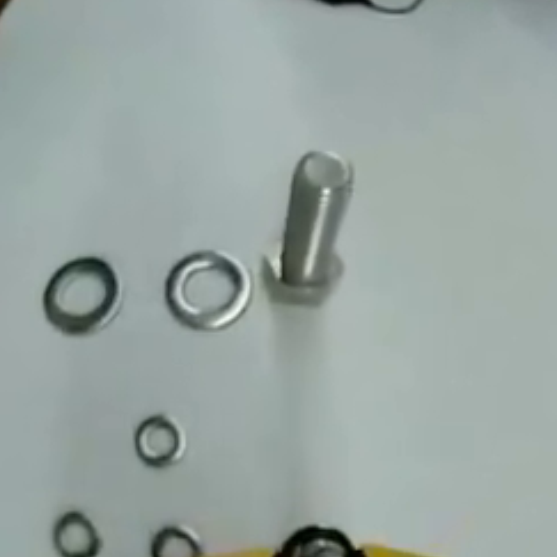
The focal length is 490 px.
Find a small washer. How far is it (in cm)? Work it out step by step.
Location: (198, 317)
Endpoints: (168, 291), (250, 291)
Size in the image = 250 - 168 = 82 px
Real size ≈ 3.5 cm
Depth = focal length × real size / size in the image = 490 × 3.5 / 82 = 20.9 cm
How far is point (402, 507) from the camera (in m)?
0.172
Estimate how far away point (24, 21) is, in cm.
28.2
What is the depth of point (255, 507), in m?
0.167
